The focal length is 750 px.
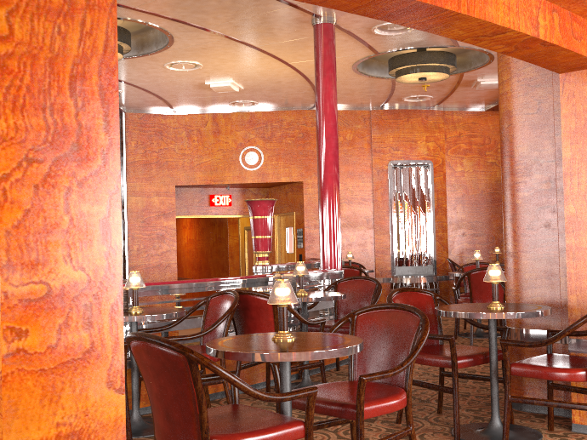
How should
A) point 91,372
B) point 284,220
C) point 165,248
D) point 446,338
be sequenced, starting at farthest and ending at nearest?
point 284,220 > point 165,248 > point 446,338 > point 91,372

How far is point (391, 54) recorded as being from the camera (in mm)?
9421

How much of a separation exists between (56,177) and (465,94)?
31.9ft

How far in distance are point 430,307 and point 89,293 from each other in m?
3.13

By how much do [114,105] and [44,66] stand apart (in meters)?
0.22

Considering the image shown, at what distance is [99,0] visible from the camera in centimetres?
216

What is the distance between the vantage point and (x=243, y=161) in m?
11.7

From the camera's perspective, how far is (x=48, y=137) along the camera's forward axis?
206 centimetres

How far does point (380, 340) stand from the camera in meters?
3.62

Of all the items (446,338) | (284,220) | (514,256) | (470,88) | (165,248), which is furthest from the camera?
(284,220)

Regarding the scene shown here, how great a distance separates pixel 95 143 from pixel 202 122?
31.8 ft

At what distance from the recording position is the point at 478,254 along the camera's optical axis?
862 centimetres

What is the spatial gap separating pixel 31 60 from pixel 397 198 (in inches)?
403

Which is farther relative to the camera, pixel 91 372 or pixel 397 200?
pixel 397 200

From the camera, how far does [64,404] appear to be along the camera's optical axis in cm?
206

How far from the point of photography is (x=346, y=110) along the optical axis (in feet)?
38.7

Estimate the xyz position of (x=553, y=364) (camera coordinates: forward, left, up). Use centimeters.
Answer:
(399, -136, -76)

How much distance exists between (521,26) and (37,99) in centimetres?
231

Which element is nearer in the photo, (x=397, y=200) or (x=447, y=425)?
(x=447, y=425)

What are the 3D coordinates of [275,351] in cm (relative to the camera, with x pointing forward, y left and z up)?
(278, 7, -49)

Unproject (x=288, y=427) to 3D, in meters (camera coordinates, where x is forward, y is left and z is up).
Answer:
(2.78, 0.02, -0.77)

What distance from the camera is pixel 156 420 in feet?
9.08

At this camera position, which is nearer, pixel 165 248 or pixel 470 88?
pixel 470 88
